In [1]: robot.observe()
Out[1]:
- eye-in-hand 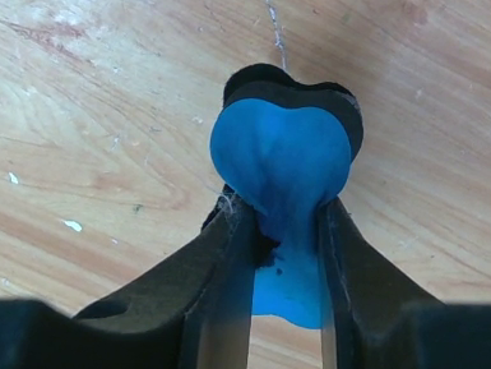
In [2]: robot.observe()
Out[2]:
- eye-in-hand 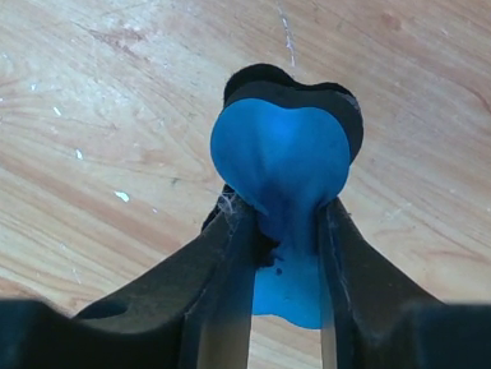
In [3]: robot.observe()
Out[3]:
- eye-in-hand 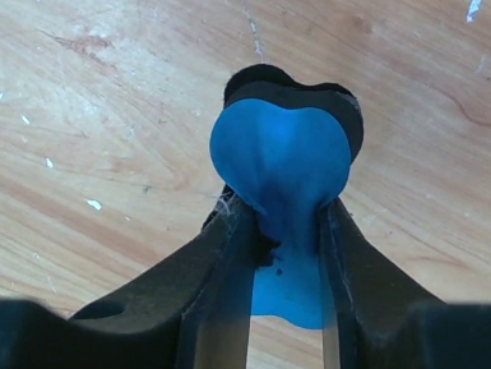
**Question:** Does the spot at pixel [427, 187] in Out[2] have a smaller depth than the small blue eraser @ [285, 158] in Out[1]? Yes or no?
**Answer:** no

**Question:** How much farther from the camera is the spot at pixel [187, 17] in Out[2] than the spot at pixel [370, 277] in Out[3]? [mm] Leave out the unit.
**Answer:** 135

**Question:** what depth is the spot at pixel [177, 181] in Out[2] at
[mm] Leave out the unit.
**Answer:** 251

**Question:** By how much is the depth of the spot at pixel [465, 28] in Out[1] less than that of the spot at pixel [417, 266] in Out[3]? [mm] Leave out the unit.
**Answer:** 86

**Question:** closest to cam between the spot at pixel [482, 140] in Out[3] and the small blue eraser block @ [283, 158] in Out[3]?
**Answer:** small blue eraser block @ [283, 158] in Out[3]

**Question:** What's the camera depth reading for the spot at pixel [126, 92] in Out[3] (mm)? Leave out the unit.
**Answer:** 233

